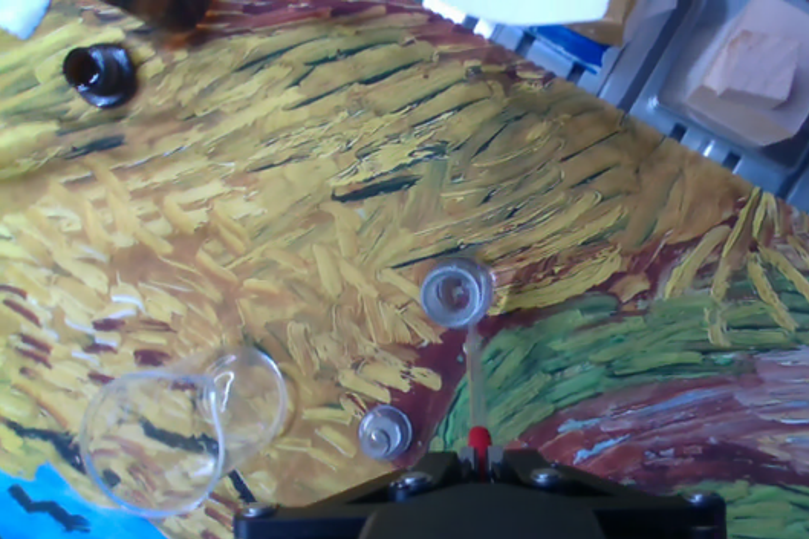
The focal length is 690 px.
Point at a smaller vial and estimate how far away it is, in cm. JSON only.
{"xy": [384, 427], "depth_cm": 48.3}
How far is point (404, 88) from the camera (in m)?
0.47
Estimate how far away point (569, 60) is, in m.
0.46
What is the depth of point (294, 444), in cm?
49.6
